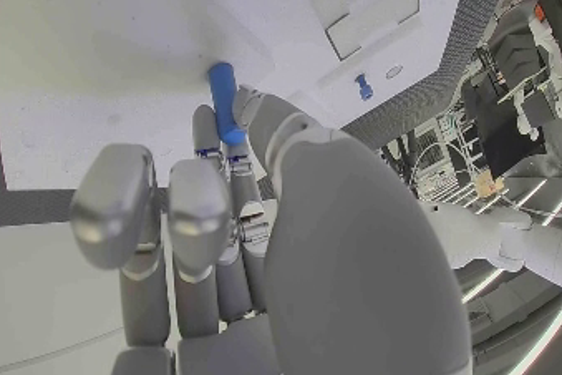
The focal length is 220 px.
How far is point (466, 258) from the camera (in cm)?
33.6
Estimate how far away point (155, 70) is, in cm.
11.5
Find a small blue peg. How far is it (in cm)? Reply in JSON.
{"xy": [221, 102], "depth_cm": 12.9}
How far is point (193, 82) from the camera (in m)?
0.141
